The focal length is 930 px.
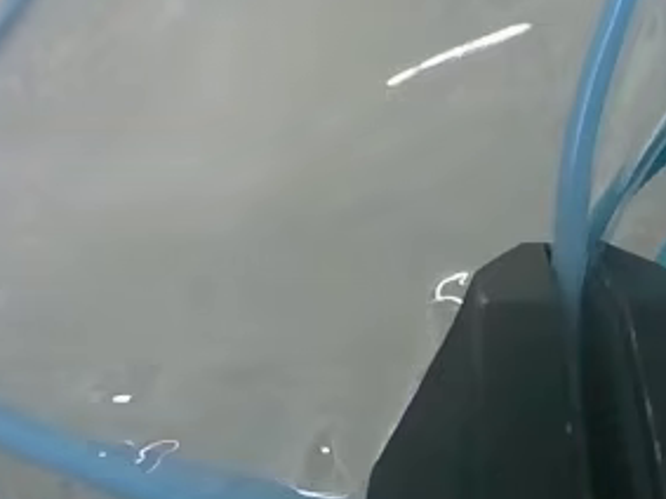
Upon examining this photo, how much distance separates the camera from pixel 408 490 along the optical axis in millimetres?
63

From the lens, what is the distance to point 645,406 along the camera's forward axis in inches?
2.51

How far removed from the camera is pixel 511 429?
0.209 ft

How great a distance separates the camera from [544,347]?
0.069 m

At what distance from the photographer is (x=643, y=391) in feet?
0.213

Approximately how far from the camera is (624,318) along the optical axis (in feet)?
0.233
